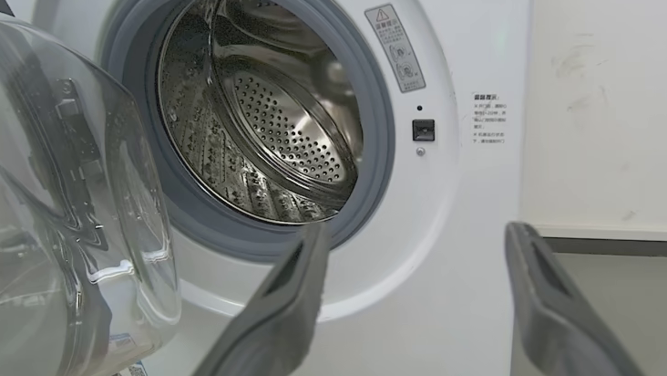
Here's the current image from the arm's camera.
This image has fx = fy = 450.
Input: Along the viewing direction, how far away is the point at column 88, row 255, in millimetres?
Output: The depth is 317 millimetres.
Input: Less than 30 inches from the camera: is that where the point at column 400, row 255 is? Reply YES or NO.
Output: YES
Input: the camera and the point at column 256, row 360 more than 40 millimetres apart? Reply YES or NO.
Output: YES
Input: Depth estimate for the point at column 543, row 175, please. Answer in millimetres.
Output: 996 millimetres from the camera.
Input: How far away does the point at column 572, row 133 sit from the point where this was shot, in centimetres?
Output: Looks like 94.1 centimetres.
